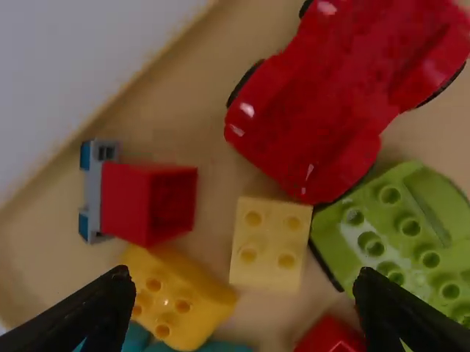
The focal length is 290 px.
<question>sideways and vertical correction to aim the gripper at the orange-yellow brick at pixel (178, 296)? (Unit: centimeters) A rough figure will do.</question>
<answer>left: 3 and down: 4</answer>
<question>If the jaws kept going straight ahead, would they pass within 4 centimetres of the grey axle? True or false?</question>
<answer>false</answer>
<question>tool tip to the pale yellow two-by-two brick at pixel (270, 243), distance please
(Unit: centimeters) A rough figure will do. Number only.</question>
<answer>4</answer>
